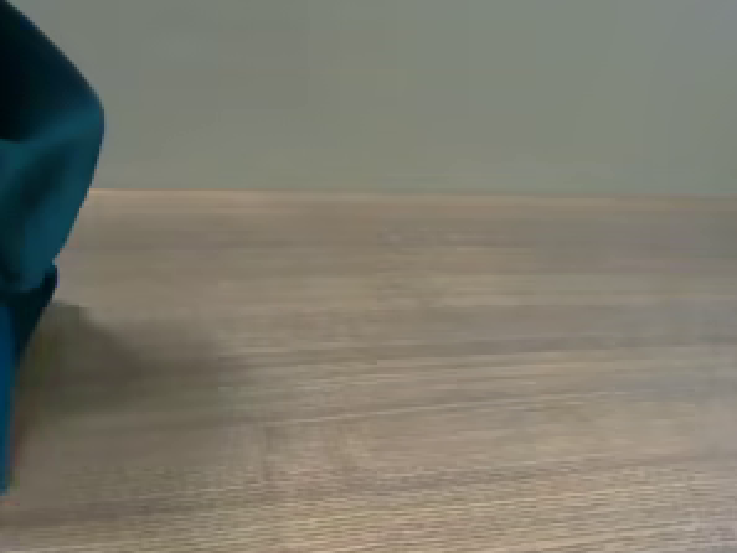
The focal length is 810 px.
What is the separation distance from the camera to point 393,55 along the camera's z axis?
0.604m

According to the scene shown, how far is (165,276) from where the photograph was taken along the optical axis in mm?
500

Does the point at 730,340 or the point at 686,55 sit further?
the point at 686,55

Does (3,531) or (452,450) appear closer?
(3,531)

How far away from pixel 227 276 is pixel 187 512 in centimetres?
20.2

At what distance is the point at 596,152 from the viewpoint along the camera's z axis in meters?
0.694

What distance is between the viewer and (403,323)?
485 mm

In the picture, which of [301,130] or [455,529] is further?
[301,130]

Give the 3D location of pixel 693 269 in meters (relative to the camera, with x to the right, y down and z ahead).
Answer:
(0.246, -0.006, 0.606)

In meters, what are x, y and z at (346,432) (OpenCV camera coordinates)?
(-0.011, 0.076, 0.390)

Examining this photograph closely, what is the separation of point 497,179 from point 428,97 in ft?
0.334

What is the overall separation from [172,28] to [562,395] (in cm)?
35.6

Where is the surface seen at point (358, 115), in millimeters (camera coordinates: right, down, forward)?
(-8, -124, 622)

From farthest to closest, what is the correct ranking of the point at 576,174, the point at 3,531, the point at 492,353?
the point at 576,174 → the point at 492,353 → the point at 3,531

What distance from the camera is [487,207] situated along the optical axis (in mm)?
661

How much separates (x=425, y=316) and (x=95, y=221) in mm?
236

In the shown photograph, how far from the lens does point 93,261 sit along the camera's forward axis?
0.504 meters

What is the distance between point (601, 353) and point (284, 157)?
0.937 ft

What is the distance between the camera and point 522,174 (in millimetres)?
687

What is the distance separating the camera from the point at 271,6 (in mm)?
563

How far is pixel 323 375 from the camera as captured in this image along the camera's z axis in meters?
0.429

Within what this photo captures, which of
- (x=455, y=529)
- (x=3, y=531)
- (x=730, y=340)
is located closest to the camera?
(x=3, y=531)

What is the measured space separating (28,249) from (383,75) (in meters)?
0.384
